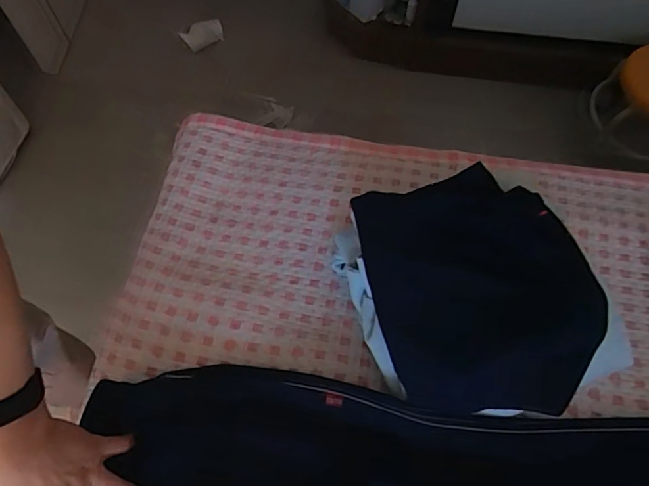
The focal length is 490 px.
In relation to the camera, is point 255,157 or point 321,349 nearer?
point 321,349

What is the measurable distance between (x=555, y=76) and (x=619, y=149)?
1.063ft

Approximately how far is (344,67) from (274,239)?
106.2 cm

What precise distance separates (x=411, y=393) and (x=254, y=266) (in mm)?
251

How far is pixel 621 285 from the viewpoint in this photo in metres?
0.627

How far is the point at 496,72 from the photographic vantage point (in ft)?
4.838

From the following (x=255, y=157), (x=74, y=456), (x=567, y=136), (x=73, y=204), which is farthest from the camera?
(x=73, y=204)

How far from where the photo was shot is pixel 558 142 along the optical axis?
1.302 meters

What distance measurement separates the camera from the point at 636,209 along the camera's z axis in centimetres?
68.0

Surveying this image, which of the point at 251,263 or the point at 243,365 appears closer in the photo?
the point at 243,365

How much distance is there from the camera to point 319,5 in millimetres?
1510

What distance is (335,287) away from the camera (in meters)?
0.613

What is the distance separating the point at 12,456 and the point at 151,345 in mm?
182

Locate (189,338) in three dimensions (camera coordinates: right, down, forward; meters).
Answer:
(-0.157, 0.111, 0.565)

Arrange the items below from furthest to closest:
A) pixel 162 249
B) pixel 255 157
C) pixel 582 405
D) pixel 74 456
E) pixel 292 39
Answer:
pixel 292 39 > pixel 255 157 > pixel 162 249 > pixel 582 405 > pixel 74 456

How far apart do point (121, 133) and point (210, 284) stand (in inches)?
39.88

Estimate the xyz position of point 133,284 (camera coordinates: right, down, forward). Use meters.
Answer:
(-0.238, 0.052, 0.605)

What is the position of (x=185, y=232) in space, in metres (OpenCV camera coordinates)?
(-0.186, -0.014, 0.647)

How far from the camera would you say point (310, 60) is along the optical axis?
1.585 metres

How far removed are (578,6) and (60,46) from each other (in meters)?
1.442

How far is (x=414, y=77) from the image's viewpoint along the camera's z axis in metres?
1.478

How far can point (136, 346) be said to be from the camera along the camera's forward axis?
1.832 feet

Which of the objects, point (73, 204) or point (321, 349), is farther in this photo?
point (73, 204)
